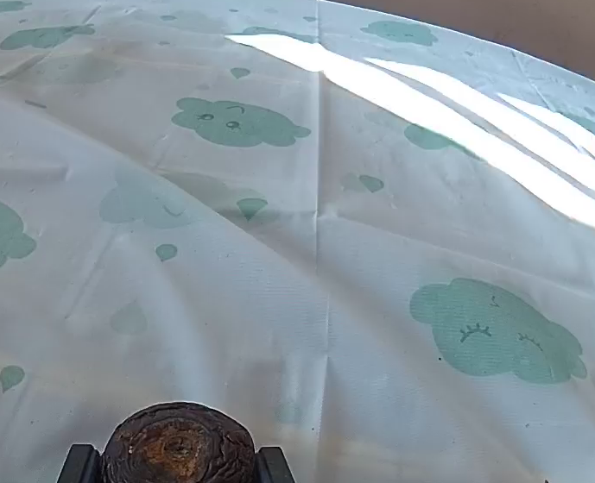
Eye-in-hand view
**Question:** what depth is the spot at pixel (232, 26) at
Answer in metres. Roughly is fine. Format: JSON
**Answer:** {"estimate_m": 0.36}

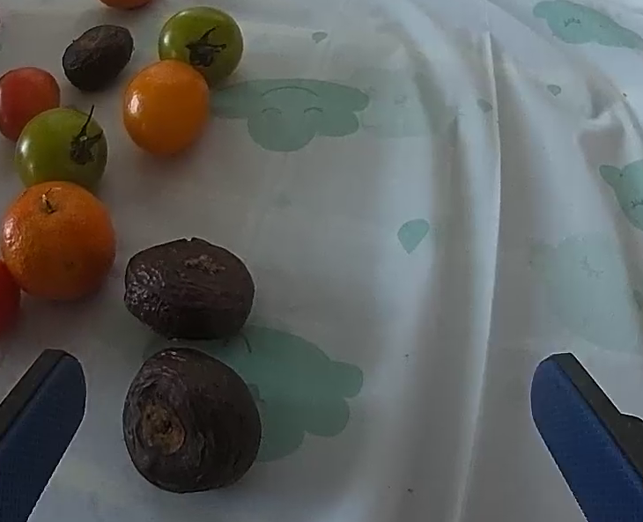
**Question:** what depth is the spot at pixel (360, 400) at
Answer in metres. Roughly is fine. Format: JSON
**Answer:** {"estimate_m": 0.16}

